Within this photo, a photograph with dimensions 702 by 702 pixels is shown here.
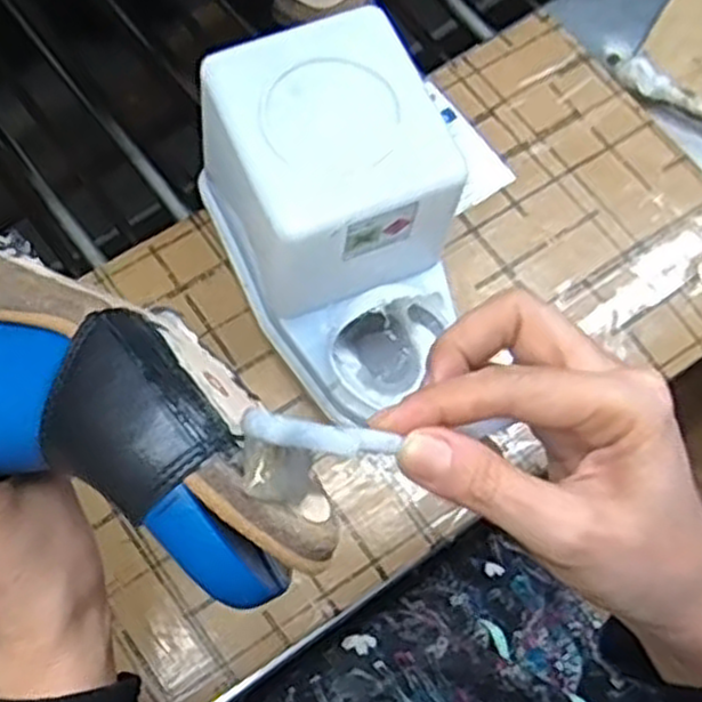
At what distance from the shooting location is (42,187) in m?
0.567

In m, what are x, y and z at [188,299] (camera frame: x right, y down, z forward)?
(-0.093, -0.027, 0.484)

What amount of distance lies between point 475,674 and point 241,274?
0.260 metres

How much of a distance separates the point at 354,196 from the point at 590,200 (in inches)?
7.68

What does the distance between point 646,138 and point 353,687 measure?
1.222 feet

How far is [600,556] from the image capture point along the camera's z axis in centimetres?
25.8

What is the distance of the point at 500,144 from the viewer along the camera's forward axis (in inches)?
21.94

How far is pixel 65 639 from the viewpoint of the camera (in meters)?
0.277

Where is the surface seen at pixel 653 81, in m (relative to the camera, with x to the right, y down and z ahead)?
(0.178, -0.159, 0.580)

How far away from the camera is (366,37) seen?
17.35 inches

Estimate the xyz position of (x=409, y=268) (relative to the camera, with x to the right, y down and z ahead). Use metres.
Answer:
(0.028, -0.041, 0.475)

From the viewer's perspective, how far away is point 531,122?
0.566 m

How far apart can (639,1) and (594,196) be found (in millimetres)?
160

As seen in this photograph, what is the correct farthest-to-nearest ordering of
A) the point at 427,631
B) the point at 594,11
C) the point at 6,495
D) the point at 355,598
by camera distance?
the point at 594,11
the point at 427,631
the point at 355,598
the point at 6,495

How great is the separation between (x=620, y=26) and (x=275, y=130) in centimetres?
30.2

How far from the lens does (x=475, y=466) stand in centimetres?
25.9

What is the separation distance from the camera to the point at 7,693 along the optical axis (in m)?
0.280

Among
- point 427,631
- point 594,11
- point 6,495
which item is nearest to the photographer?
point 6,495

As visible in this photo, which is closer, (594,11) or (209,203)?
(209,203)

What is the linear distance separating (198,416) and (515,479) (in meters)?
0.098

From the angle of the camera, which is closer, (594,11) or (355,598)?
(355,598)

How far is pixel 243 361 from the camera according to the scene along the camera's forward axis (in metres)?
0.474

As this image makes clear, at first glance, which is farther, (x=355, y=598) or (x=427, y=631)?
(x=427, y=631)
